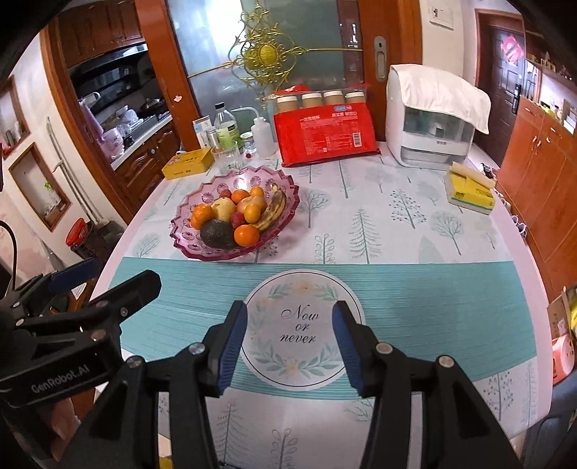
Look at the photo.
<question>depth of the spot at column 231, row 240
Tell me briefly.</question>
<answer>About 0.404 m from the camera.</answer>
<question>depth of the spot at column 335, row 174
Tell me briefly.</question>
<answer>About 0.553 m from the camera.</answer>
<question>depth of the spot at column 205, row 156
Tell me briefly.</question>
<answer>About 0.655 m from the camera.</answer>
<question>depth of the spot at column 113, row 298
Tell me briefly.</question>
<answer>About 0.085 m from the camera.</answer>
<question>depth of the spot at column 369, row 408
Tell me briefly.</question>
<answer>About 0.231 m from the camera.</answer>
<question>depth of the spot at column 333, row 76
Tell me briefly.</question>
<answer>About 0.547 m from the camera.</answer>
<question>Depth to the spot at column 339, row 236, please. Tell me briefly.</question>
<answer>Its depth is about 0.425 m.</answer>
